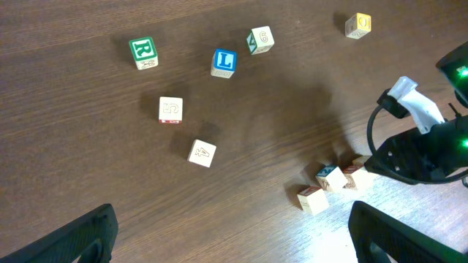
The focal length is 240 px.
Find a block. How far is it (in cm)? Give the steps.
Position in the image: (142, 44)
Edge pixels: (140, 38), (148, 67)
Apparent size = √((148 - 140)² + (67 - 38)²) = 30 px
Actual size ≈ 3.9 cm
Depth = focal length · actual size / apparent size = 240 · 3.9 / 30 = 31.2 cm
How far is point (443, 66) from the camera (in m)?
0.237
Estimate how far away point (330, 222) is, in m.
0.389
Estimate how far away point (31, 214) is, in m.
0.286
